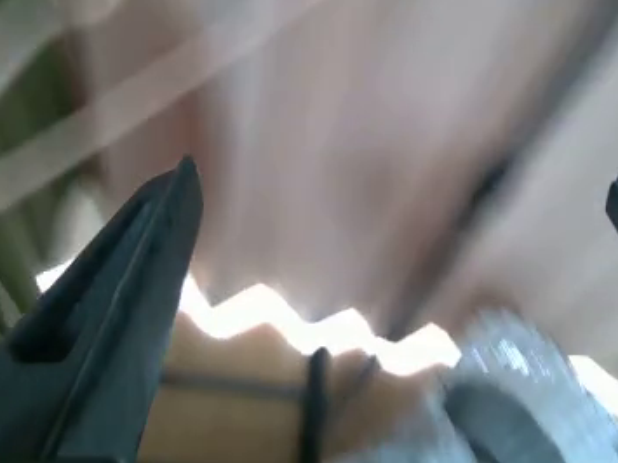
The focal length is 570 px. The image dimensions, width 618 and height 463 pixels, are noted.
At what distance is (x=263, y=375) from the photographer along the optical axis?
43.22 inches

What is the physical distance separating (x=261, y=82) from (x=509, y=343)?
535mm

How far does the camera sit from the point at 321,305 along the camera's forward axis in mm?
1185

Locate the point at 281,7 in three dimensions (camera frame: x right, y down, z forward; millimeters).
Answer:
(-28, -234, 586)

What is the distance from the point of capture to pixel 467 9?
1.878 feet

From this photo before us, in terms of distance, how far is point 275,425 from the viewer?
1060 millimetres

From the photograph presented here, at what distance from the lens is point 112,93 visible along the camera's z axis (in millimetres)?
717

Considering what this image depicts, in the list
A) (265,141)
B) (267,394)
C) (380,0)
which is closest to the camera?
(380,0)

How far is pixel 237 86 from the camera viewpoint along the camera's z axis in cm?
68.8

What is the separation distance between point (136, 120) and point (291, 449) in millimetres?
644

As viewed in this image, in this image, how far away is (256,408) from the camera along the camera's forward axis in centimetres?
106.9

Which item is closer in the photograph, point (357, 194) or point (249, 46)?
point (249, 46)

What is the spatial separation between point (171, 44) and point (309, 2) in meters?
0.170

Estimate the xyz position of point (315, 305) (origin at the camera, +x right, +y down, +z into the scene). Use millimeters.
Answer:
(19, 152, 1186)

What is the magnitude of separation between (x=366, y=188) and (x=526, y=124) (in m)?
0.248

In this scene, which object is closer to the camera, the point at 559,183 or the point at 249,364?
the point at 559,183

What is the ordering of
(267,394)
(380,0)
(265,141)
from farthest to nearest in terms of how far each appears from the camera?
(267,394) > (265,141) > (380,0)

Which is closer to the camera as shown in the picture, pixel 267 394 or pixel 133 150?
pixel 133 150

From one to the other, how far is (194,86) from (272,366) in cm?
60.6

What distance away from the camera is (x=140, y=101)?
0.725 meters

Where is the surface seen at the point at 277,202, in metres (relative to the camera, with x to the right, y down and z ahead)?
(-0.045, -0.046, 0.885)

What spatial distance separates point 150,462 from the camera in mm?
999

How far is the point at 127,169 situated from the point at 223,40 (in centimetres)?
29.6
